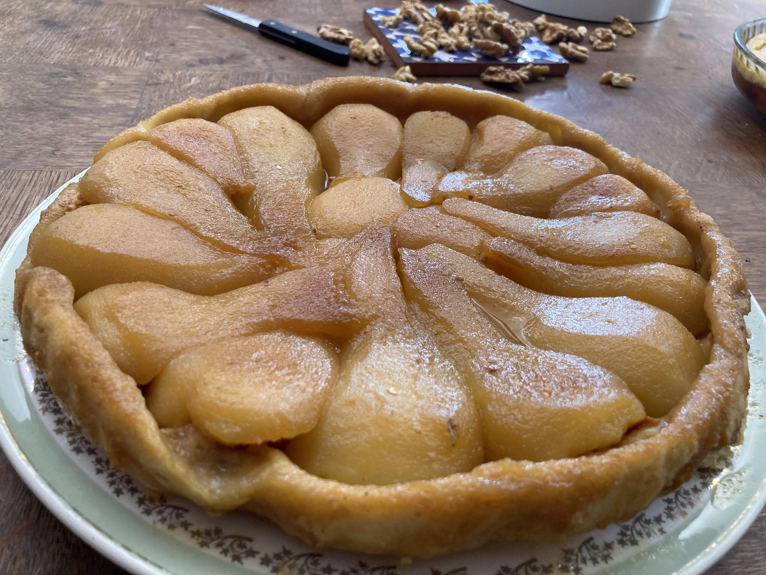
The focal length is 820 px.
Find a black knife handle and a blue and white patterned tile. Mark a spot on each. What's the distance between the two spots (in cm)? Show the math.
Black knife handle: at (305, 42), depth ≈ 59.5 cm
Blue and white patterned tile: at (460, 55), depth ≈ 59.2 cm
Offset in the image plane ≈ 11.2 cm
Depth offset = 59.5 − 59.2 = 0.3 cm
Total distance = √(offset in the image plane² + depth offset²) = √(11.2² + 0.3²) = 11.2 cm
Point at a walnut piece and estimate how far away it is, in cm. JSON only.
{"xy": [513, 75], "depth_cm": 58.0}
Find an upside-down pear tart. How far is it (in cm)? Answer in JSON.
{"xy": [391, 314], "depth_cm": 30.9}
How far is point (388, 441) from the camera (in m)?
0.274
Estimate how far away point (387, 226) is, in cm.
34.3
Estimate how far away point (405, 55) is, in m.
0.580
